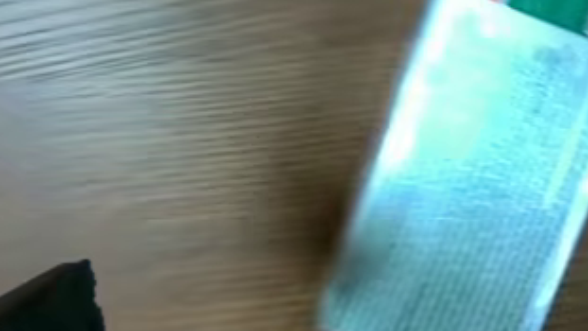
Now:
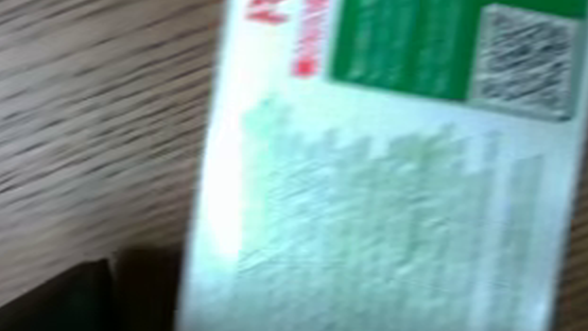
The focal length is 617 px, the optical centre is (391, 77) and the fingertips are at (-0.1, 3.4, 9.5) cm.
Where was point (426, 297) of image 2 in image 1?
[536, 144]
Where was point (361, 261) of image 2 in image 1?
[503, 115]
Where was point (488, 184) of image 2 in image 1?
[585, 84]
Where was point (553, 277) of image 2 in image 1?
out of view
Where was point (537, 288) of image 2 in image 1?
out of view
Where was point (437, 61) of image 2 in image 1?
[570, 6]
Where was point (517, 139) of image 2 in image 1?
out of view
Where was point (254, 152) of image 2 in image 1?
[455, 40]
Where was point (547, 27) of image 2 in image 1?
out of view
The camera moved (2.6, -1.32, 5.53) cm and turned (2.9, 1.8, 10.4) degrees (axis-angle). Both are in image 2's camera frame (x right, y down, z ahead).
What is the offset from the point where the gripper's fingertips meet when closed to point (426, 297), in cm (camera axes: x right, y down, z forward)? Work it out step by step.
Same point in image 1: (536, 144)
Lens distortion: small
Corrected for the turn = (536, 144) rotated by (-2.9, -1.8, -10.4) degrees = (529, 149)
Parallax in y = 149 − 297 = -148 px
Pixels from centre = 149 − 77 = 72 px
Depth = (focal length × move down − pixels from centre × move ahead) / parallax = (617 × (-1.32) − 72 × 5.53) / (-148) = (-814.44 − 398.16) / (-148) = -1212.6 / (-148) = 8.2 cm
Right of the camera = (x − centre x) × depth / focal length = (426 − 391) × 8.2 / 617 = 0.5 cm
Down from the camera = (y − centre y) × depth / focal length = (297 − 77) × 8.2 / 617 = 2.9 cm
From the fingertips = (right, down, depth) − fingertips = (0.5, 2.9, 8.2) − (-0.1, 3.4, 9.5) = (0.6, -0.5, -1.3) cm
Between the fingers? yes
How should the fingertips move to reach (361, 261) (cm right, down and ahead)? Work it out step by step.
Same point in image 1: (503, 115)
Lens distortion: small
Corrected for the turn = (503, 115) rotated by (-2.9, -1.8, -10.4) degrees = (491, 127)
Parallax in y = 127 − 261 = -134 px
Pixels from centre = 127 − 77 = 50 px
Depth = (focal length × move down − pixels from centre × move ahead) / parallax = (617 × (-1.32) − 50 × 5.53) / (-134) = (-814.44 − 276.5) / (-134) = -1090.94 / (-134) = 8.1 cm
Right of the camera = (x − centre x) × depth / focal length = (361 − 391) × 8.1 / 617 = -0.4 cm
Down from the camera = (y − centre y) × depth / focal length = (261 − 77) × 8.1 / 617 = 2.4 cm
From the fingertips = (right, down, depth) − fingertips = (-0.4, 2.4, 8.1) − (-0.1, 3.4, 9.5) = (-0.3, -1.0, -1.4) cm
Between the fingers? maybe
